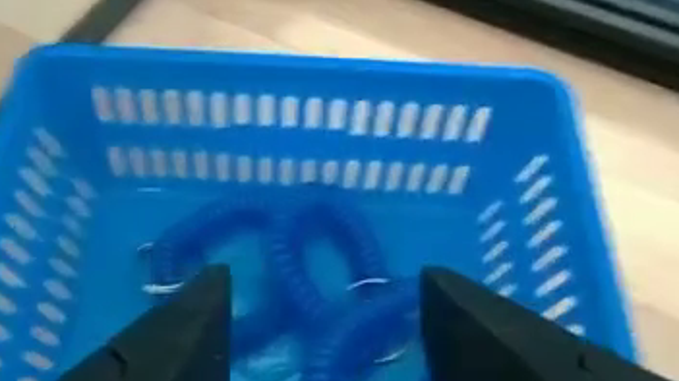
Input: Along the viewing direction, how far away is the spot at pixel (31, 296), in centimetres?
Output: The camera is 16.0 centimetres from the spot at pixel (31, 296).
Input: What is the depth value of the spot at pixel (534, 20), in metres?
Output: That's 0.264 metres.
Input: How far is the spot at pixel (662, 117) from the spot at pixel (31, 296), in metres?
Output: Roughly 0.231 metres.
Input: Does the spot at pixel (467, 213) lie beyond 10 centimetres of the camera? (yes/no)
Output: Yes
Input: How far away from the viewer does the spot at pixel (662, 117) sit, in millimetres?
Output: 252 millimetres or so.
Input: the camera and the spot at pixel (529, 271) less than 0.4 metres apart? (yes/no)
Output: Yes
